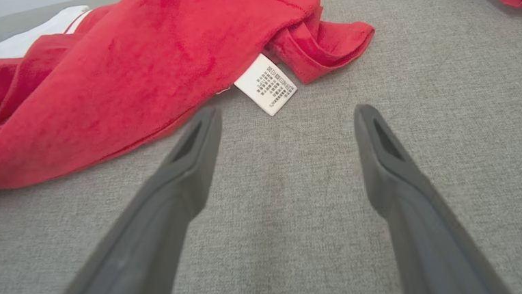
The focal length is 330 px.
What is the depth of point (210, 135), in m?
0.10
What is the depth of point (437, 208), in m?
0.07
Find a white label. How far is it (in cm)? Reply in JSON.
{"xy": [264, 82], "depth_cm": 20.8}
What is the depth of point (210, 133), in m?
0.10
